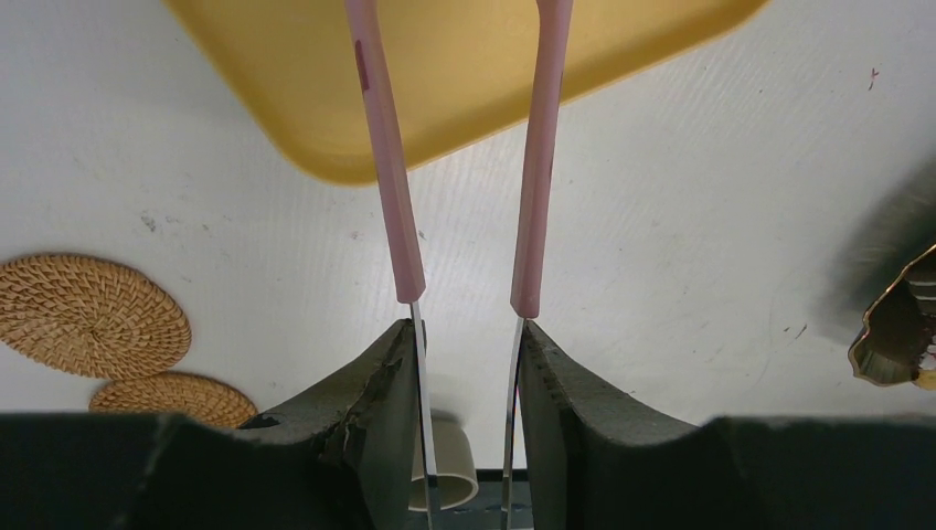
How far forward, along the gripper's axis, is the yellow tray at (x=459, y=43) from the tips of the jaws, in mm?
111 millimetres
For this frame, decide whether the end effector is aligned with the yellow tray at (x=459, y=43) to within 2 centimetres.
no
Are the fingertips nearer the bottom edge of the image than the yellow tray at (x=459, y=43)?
yes
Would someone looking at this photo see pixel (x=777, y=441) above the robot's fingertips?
no
